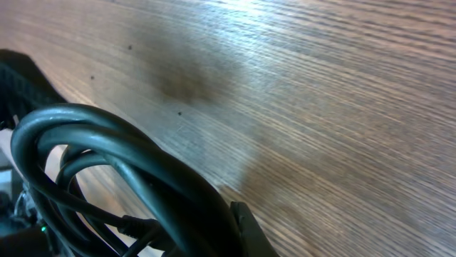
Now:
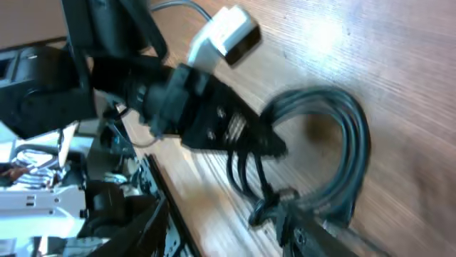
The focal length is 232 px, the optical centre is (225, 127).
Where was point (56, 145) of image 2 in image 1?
out of view
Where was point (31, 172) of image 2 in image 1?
out of view
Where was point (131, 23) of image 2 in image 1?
moved
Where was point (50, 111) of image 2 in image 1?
moved
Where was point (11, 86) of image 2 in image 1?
moved
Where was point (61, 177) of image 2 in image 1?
out of view
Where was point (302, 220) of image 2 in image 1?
on the gripper
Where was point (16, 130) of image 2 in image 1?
moved
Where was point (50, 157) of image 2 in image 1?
out of view
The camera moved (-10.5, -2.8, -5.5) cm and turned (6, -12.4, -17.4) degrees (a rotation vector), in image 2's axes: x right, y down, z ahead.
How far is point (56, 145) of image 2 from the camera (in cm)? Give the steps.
Match in image 1: out of view, so can't triangulate
Depth by eye ≈ 218.2 cm
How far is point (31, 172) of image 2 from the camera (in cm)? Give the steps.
Match in image 1: out of view, so can't triangulate
Depth by eye ≈ 198.5 cm
